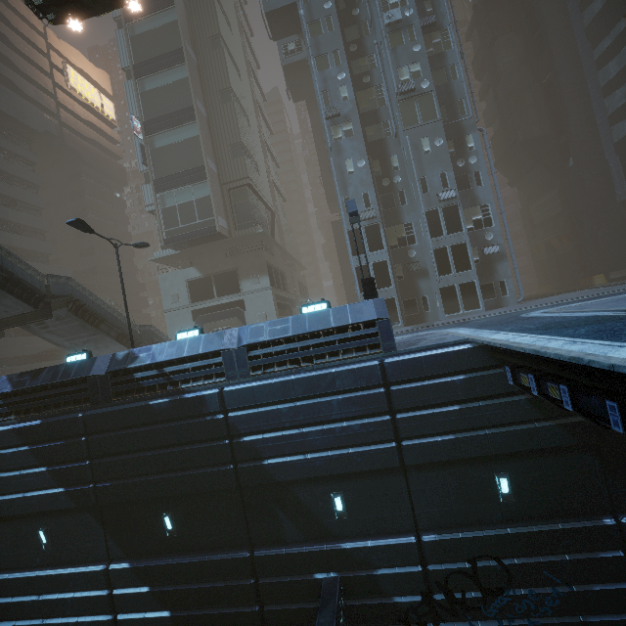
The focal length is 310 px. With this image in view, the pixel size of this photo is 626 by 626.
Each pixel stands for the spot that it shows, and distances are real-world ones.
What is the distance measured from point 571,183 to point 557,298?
19.6 meters

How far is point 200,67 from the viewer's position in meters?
33.3

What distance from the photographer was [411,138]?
24.4 metres

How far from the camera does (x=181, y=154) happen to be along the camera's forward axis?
101 feet

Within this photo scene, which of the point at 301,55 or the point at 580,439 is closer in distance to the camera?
the point at 580,439

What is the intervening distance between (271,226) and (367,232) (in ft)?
60.1

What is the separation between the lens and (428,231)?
77.9 feet

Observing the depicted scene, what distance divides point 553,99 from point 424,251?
84.7 feet

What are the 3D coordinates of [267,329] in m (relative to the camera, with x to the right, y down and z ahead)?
(-1.77, 0.63, 12.21)

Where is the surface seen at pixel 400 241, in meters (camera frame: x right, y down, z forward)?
(7.28, -5.98, 26.02)

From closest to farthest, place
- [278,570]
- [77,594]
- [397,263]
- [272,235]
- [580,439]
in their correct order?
[580,439]
[278,570]
[77,594]
[397,263]
[272,235]

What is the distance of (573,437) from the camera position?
9.75 m

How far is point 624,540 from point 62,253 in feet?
208

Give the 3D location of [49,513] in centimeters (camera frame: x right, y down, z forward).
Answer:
(-1086, 824, 1289)

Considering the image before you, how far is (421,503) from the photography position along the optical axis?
10625mm

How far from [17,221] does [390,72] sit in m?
43.0

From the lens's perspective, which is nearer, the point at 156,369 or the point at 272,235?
the point at 156,369

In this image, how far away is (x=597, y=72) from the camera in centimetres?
3092

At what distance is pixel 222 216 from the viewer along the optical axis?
3111cm

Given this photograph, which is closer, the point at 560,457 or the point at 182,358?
the point at 560,457

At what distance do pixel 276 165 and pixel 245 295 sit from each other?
30944 millimetres

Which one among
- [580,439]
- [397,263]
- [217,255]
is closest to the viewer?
[580,439]

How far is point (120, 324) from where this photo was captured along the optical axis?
71.7ft
